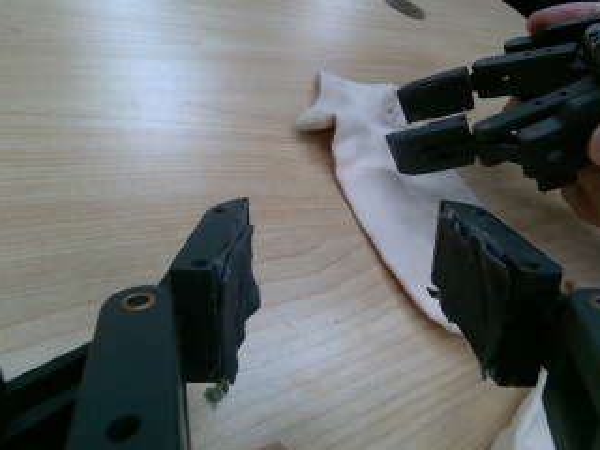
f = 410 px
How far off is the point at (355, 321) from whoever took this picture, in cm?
15.6 centimeters.

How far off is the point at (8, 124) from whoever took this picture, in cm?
16.0 centimeters.

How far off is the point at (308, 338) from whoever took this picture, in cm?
14.5 centimeters.

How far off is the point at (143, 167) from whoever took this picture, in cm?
16.9 centimeters.

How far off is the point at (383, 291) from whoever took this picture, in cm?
17.0 centimeters.

